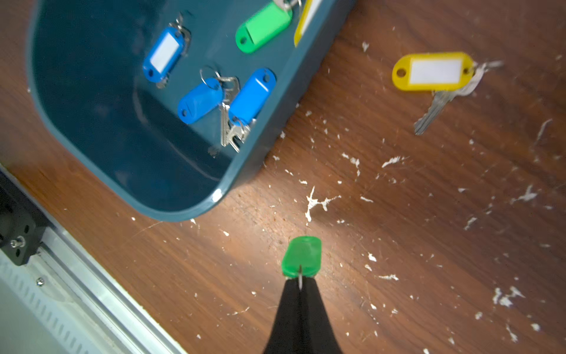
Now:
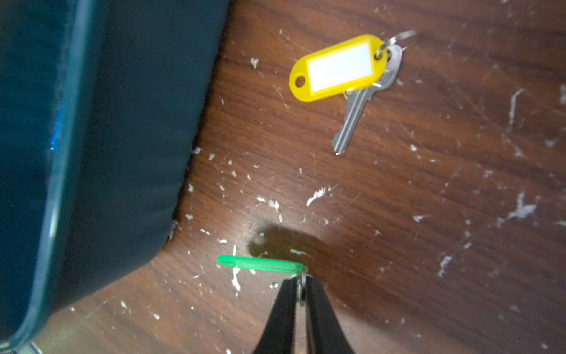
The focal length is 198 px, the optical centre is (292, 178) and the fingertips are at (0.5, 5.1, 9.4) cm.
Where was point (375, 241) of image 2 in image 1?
[427, 200]
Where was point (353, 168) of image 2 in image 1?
[424, 146]
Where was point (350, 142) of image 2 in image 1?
[427, 128]
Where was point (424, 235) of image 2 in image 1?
[462, 201]
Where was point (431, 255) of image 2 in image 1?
[463, 215]
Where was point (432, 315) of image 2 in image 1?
[453, 253]
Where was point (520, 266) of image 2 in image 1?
[517, 230]
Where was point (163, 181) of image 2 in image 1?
[280, 125]
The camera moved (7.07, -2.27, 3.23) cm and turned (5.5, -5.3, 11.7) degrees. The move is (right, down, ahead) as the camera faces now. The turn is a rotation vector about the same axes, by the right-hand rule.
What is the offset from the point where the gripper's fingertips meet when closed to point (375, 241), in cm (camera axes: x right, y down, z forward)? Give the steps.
In image 1: (427, 200)
Lens distortion: small
Corrected for the turn = (427, 200) rotated by (-5.5, 5.3, -11.7) degrees = (461, 189)
Shift in x = 461 - 375 = 86 px
Pixels from centre = 461 - 292 = 169 px
Depth = (focal length * move right - pixels from centre * move ahead) / shift = (198 * 7.07 - 169 * 3.23) / 86 = (1399.86 - 545.87) / 86 = 853.99 / 86 = 9.9 cm
Right of the camera: about 4.1 cm
Down from the camera: about 2.9 cm
From the fingertips = (right, down, depth) - fingertips = (4.1, 2.9, 9.9) - (0.5, 5.1, 9.4) = (3.6, -2.2, 0.5) cm
Between the fingers? maybe
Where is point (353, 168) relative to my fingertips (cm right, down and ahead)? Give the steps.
In image 1: (424, 146)
Lens distortion: small
Corrected for the turn = (424, 146) rotated by (-5.5, 5.3, -11.7) degrees = (441, 134)
Shift in x = 441 - 353 = 88 px
Pixels from centre = 441 - 292 = 149 px
Depth = (focal length * move right - pixels from centre * move ahead) / shift = (198 * 7.07 - 149 * 3.23) / 88 = (1399.86 - 481.27) / 88 = 918.59 / 88 = 10.4 cm
Right of the camera = (x - centre x) * depth / focal length = (353 - 292) * 10.4 / 198 = 3.2 cm
Down from the camera = (y - centre y) * depth / focal length = (168 - 178) * 10.4 / 198 = -0.5 cm
From the fingertips = (right, down, depth) - fingertips = (3.2, -0.5, 10.4) - (0.5, 5.1, 9.4) = (2.7, -5.6, 1.0) cm
Between the fingers? no
